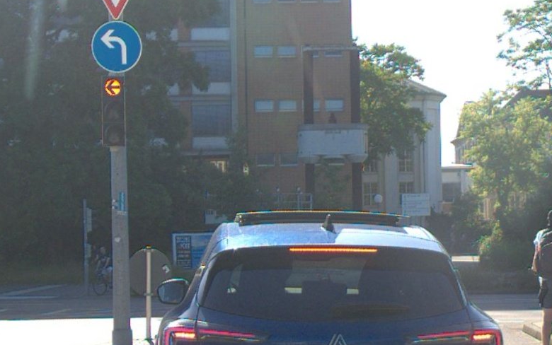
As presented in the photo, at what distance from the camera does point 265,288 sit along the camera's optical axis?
504 centimetres

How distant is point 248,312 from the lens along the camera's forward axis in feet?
16.5

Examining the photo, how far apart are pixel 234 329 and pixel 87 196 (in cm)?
4882

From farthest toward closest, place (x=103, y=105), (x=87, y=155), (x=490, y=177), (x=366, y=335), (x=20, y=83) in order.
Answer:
(x=490, y=177), (x=87, y=155), (x=103, y=105), (x=20, y=83), (x=366, y=335)

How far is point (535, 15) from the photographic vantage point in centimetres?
6625

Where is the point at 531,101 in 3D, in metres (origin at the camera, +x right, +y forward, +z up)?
(16.52, 73.37, 4.39)

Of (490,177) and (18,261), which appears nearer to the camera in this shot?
(18,261)

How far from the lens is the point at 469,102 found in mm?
78005

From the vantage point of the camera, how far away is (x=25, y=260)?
57.6 metres

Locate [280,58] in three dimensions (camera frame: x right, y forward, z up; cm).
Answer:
(33, 8009, 757)

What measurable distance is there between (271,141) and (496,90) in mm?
16510

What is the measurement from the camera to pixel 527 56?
234ft

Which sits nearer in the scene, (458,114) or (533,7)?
(533,7)

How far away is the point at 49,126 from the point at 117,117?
3.15m

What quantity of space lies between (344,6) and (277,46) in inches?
210

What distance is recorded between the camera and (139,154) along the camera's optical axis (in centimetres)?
5324

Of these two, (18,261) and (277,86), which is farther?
(277,86)

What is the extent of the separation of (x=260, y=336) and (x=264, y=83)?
2971 inches

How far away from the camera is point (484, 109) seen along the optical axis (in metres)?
78.6

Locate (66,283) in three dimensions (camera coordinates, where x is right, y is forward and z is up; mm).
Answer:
(-9103, 49840, -4620)

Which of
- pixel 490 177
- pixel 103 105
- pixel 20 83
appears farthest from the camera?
pixel 490 177

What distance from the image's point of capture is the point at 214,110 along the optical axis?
80081 mm

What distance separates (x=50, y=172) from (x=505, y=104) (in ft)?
104
